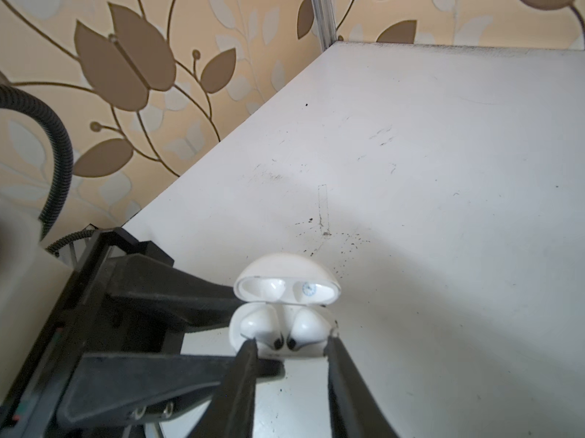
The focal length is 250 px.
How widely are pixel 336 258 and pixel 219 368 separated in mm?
213

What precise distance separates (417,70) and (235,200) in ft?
1.338

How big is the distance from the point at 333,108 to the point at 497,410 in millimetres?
444

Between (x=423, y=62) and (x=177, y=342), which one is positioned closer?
(x=177, y=342)

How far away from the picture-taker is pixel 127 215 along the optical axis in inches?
21.25

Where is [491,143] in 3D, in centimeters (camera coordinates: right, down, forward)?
(25.8, -9.2, 31.9)

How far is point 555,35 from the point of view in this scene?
38.7cm

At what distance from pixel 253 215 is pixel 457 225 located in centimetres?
26.5

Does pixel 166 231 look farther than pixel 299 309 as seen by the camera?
Yes

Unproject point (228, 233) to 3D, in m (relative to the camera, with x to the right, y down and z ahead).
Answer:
(-0.097, 0.020, 0.376)

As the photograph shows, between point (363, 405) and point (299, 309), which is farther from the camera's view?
point (299, 309)

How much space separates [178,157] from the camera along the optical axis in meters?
0.562

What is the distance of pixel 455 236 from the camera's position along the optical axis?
0.881ft

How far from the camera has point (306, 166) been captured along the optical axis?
0.403 metres

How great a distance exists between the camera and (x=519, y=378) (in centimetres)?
19.4

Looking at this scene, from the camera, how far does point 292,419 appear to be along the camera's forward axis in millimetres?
225

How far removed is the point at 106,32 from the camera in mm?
396

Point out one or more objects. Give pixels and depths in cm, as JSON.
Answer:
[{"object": "white charging case", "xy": [275, 351], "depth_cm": 10.3}]
